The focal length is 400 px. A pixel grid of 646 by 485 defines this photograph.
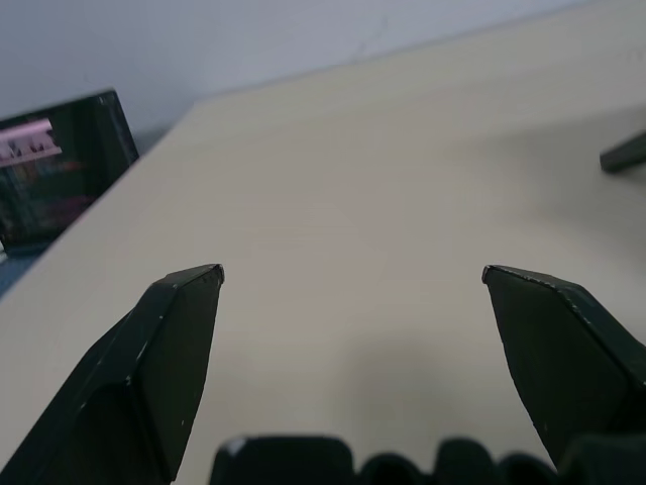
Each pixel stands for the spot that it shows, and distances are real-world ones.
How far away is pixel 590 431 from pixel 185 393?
0.072 meters

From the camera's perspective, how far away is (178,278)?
0.271ft

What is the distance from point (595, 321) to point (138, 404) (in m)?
0.077

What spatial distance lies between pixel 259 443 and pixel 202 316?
0.040 m

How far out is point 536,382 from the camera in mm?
81

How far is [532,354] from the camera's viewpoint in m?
0.082

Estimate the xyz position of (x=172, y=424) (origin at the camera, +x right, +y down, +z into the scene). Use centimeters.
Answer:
(-2.7, 3.2, 6.9)

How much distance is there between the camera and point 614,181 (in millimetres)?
224

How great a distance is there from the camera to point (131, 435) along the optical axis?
0.062 meters

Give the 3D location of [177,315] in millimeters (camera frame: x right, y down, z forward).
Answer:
(-27, 13, 73)

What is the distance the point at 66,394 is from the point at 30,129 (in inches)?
28.15

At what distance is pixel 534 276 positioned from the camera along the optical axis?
84 millimetres

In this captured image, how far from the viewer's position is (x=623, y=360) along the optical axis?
0.200 feet

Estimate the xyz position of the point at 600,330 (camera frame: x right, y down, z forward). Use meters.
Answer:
(0.047, 0.015, 0.066)

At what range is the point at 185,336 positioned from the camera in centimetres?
7.6

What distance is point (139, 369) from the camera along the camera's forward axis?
0.198 ft
